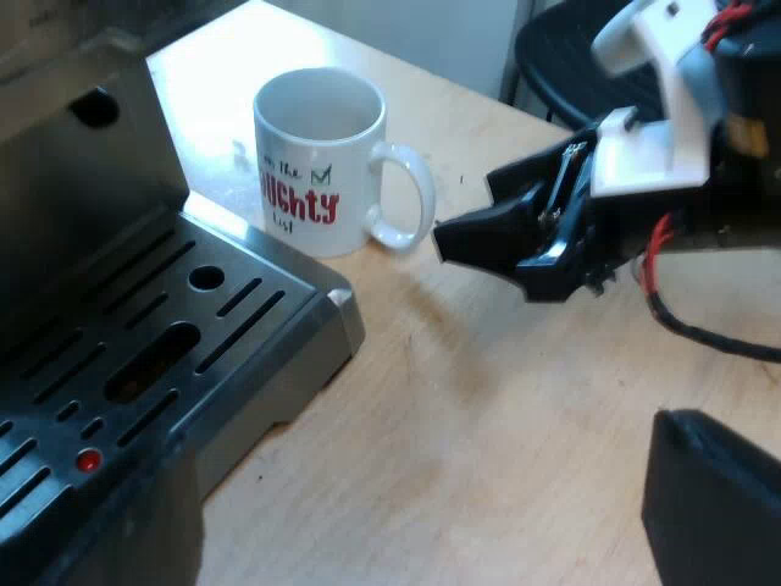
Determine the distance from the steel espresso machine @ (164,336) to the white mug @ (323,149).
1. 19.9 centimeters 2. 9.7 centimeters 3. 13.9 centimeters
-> 3
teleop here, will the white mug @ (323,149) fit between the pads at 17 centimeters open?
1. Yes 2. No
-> 1
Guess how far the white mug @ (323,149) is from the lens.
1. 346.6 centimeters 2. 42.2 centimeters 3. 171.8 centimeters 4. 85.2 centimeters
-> 2
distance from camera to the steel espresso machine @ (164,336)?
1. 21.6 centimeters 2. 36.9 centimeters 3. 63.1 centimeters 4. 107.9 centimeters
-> 2
